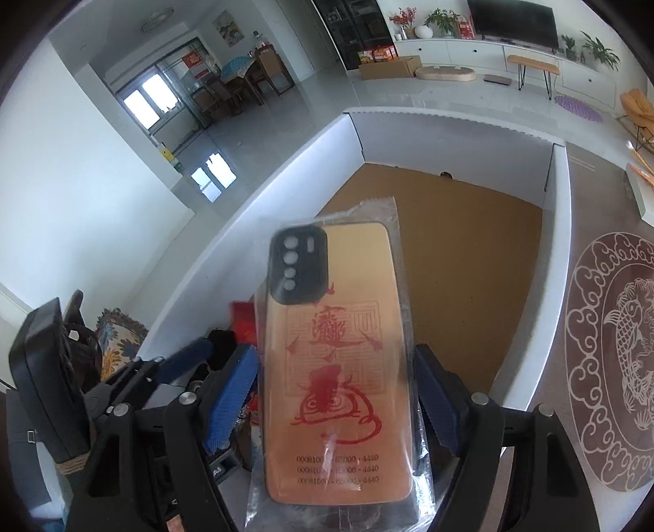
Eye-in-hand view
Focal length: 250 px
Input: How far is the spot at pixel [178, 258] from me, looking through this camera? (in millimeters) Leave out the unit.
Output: 1708
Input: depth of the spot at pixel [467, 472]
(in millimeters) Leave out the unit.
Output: 45
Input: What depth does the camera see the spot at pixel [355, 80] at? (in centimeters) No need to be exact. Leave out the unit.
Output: 233
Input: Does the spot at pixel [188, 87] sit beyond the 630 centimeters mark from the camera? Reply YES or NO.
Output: NO.
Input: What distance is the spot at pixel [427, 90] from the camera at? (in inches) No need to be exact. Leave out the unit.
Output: 64
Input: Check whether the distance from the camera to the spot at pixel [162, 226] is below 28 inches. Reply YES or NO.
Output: NO.
